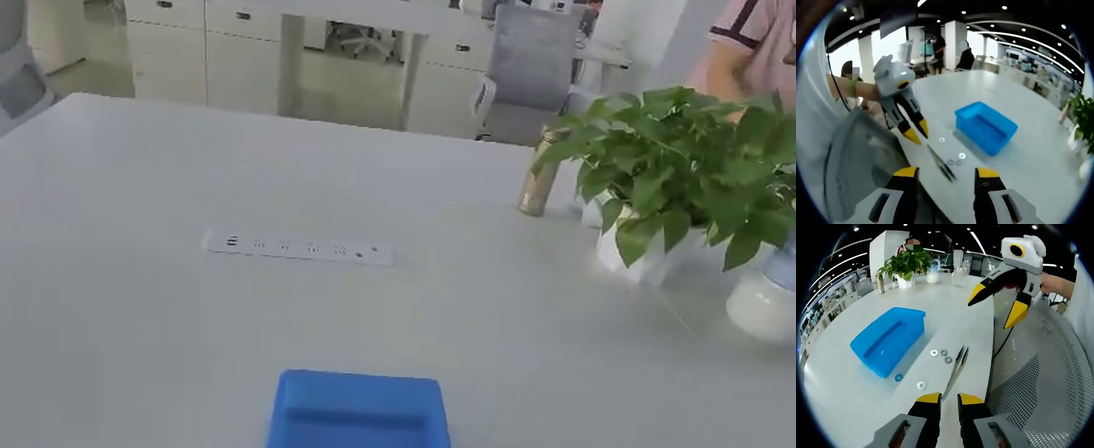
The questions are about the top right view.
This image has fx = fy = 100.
Could you tell me how far apart the point at (1009, 54) and the blue container at (986, 126) really are in inches?
215.8 inches

So how far away from us is the blue container at (986, 126) in this picture in inches?
12.3 inches

Say the depth of the point at (1009, 54). Give it in inches.
134.5 inches

Which sits closer to the camera, the point at (965, 131) or the point at (1016, 86), in this frame?
The point at (965, 131)

Say the depth of the point at (894, 155). Give it in inches.
8.9 inches

